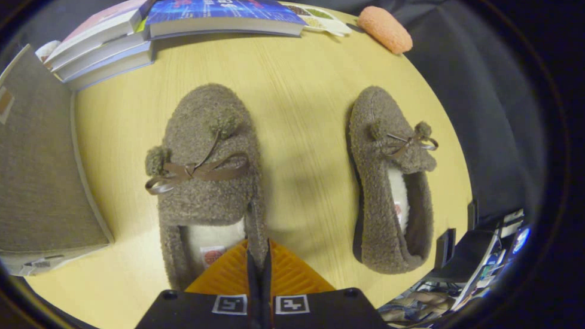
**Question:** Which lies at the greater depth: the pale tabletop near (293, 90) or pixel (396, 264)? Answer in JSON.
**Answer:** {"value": "pale tabletop near (293, 90)"}

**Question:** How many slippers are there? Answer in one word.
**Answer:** Two

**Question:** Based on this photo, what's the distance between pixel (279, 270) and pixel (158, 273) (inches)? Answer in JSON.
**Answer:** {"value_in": 4.9}

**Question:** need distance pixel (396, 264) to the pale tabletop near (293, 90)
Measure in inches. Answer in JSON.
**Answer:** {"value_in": 9.7}

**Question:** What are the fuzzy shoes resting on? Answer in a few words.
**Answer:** A pale wooden tabletop

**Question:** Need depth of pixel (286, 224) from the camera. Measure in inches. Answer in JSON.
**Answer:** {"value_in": 7.0}

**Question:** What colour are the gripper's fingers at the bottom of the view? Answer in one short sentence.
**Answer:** The gripper's fingers are orange and black.

